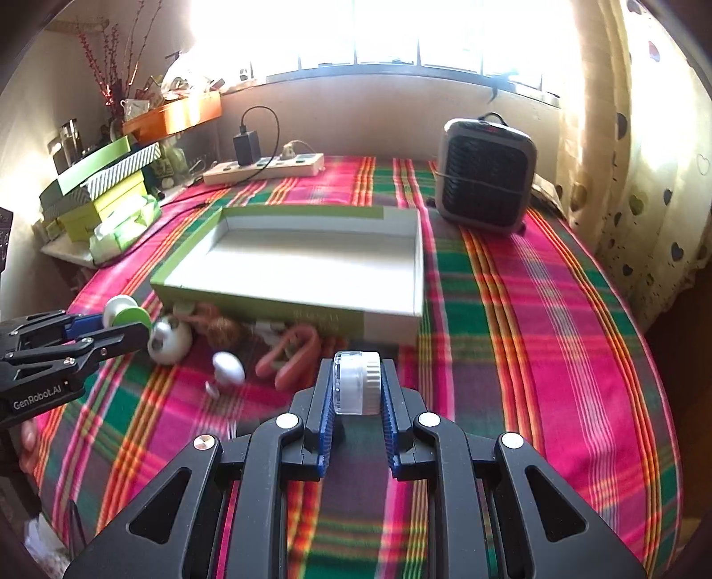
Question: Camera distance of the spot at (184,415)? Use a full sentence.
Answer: The spot at (184,415) is at a depth of 0.155 m.

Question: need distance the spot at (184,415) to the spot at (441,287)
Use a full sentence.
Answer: The estimated distance from the spot at (441,287) to the spot at (184,415) is 0.236 m.

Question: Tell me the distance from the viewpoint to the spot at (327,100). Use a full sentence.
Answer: The spot at (327,100) lies at roughly 0.506 m from the camera.

